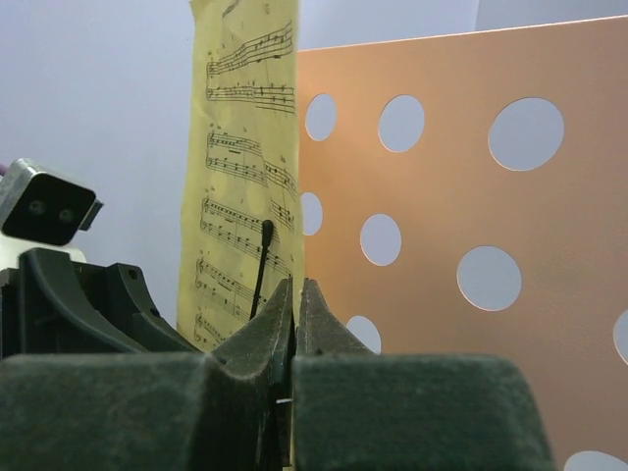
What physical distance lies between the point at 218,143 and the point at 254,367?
0.178 meters

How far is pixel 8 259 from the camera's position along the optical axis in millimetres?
199

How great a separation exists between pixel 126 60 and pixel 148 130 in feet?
0.288

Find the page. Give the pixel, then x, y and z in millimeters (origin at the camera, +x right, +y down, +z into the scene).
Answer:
(246, 147), at (-36, -47, 197)

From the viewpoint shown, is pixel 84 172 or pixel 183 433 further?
pixel 84 172

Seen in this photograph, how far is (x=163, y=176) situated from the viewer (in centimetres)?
46.9

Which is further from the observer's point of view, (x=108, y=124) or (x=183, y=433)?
(x=108, y=124)

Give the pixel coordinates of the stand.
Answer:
(471, 196)

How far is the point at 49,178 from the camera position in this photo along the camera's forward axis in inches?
8.63

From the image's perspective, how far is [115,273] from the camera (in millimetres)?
241

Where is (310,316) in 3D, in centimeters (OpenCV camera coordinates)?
(-0.2, 2.1, 10.4)

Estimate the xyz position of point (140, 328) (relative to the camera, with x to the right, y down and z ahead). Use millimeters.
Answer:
(-101, 52, 220)

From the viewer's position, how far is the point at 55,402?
3.1cm

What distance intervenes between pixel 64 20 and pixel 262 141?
0.420 m

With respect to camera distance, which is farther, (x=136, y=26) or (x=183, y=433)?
(x=136, y=26)

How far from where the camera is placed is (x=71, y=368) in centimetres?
3.3

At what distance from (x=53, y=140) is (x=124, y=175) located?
89 millimetres

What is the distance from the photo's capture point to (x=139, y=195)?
0.462m

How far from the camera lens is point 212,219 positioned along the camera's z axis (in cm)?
23.5
